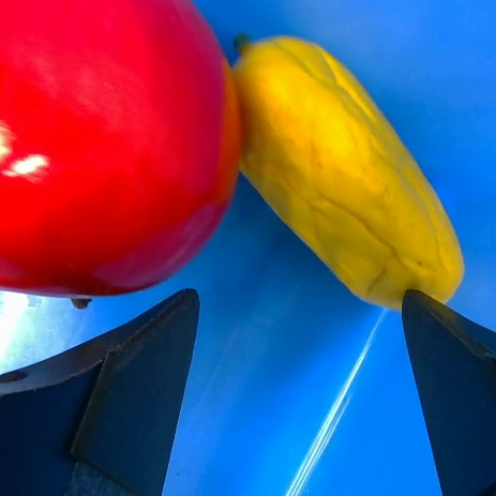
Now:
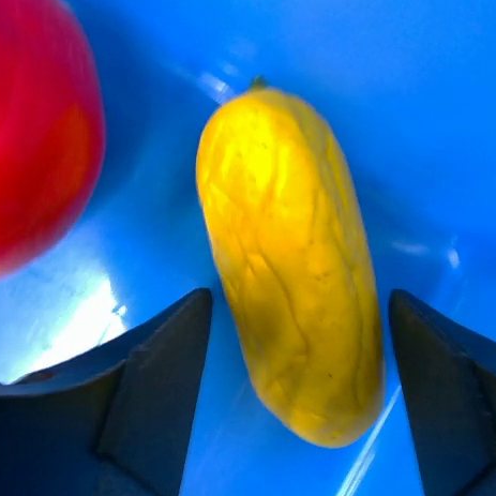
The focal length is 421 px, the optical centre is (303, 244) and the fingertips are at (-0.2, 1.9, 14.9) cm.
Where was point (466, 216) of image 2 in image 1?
[447, 158]
